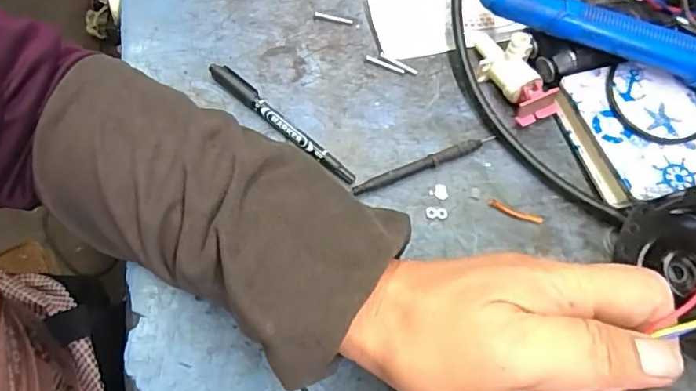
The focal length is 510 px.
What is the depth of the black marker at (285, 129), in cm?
37.1
